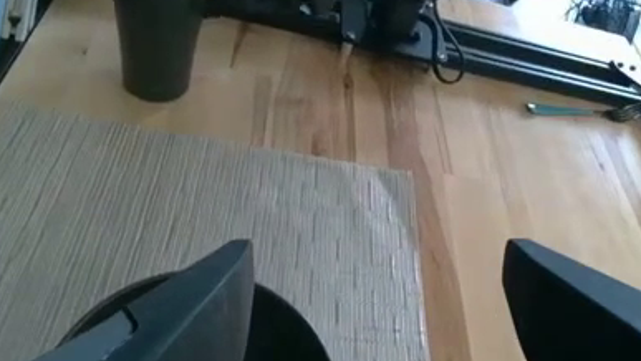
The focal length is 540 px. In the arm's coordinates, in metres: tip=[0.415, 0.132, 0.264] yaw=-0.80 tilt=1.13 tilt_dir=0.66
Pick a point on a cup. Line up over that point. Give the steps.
Cup: pixel (163, 10)
Where the gripper would land: below the picture
Error right in the picture ≈ -0.119 m
Error up in the picture ≈ 0.326 m
Picture right, in the arm's axes = (cos(yaw), sin(yaw)) = (cos(-0.80), sin(-0.80)) = (0.697, -0.717)
Picture up, in the arm's axes = (-sin(yaw), cos(yaw)) = (0.717, 0.697)
Move = error right × picture right + error up × picture up = -0.119 × (0.697, -0.717) + 0.326 × (0.717, 0.697) = (0.151, 0.313) m
New position = tip + move = (0.415, 0.132) + (0.151, 0.313) = (0.566, 0.445) m
Distance to move = √(0.151² + 0.313²) = 0.348 m
Lined up before the move (within 0.02 m)? 0.348 ≥ 0.02, so no
